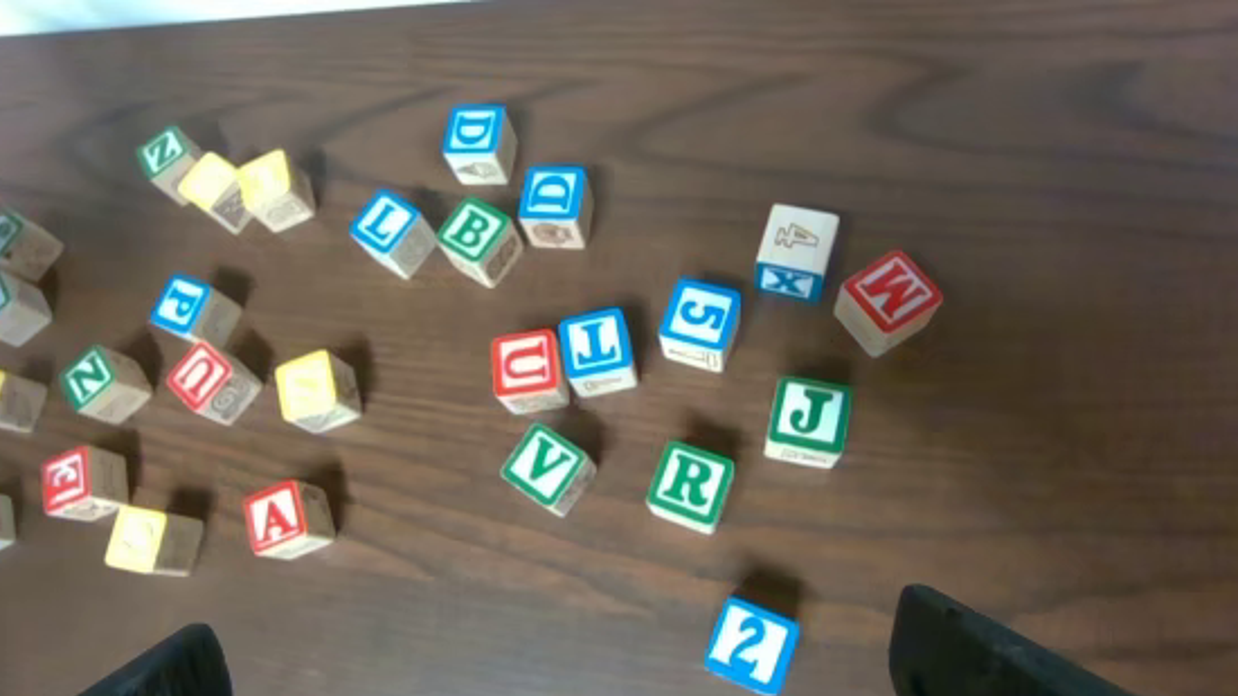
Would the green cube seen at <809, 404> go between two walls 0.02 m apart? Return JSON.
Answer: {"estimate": false}
